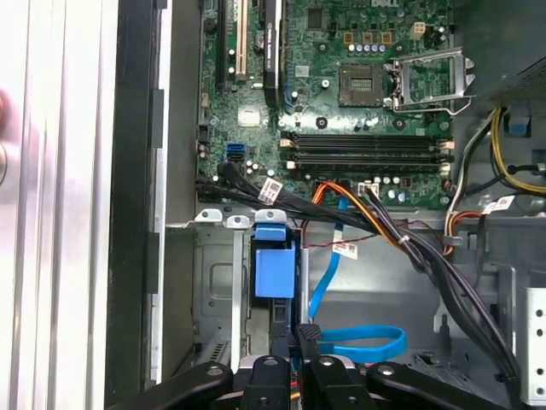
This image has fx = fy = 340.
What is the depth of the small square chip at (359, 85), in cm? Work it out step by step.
Actual size ≈ 4.0 cm
Opposite edges: (339, 85), (381, 85)
Size in pixels = 381 − 339 = 42 px
Depth = focal length × actual size / size in pixels = 340 × 4.0 / 42 = 32.4 cm
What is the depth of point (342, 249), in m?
0.276
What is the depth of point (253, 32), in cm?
33.2
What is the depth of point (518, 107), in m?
0.309
